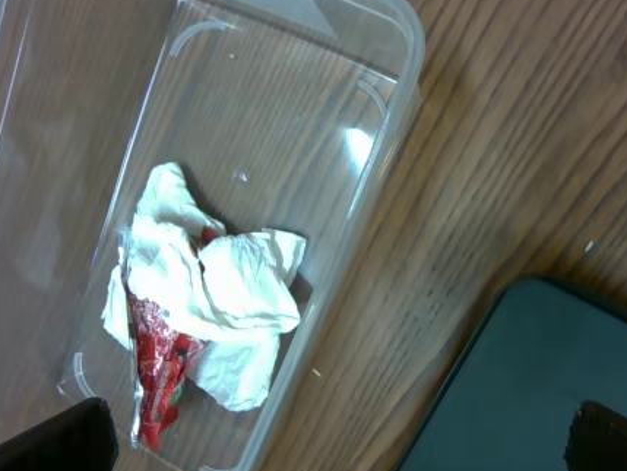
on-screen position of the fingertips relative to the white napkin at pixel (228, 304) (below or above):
below
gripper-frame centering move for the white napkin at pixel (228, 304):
left by 6.2 centimeters; down by 6.4 centimeters
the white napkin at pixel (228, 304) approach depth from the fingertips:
15.2 centimeters
